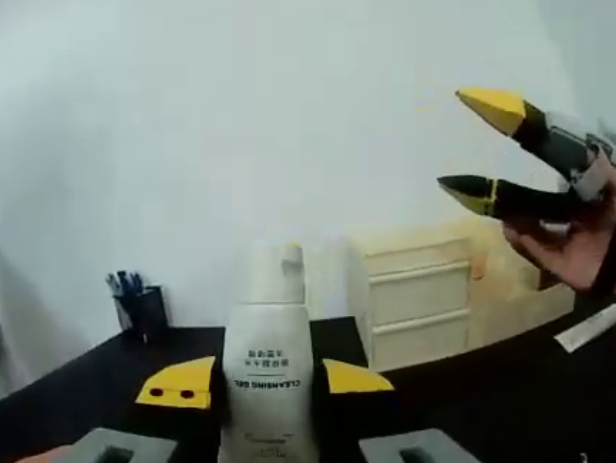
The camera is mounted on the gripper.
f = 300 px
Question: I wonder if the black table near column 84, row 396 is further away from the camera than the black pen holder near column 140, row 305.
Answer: no

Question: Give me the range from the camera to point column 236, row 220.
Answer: about 53.2 cm

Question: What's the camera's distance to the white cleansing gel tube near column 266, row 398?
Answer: about 9.2 cm

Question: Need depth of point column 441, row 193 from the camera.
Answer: about 52.0 cm

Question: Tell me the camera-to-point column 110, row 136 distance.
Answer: about 52.5 cm

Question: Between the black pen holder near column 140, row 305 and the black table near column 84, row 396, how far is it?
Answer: about 22.3 cm

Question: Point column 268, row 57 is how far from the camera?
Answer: about 50.6 cm

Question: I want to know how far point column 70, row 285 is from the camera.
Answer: about 55.3 cm

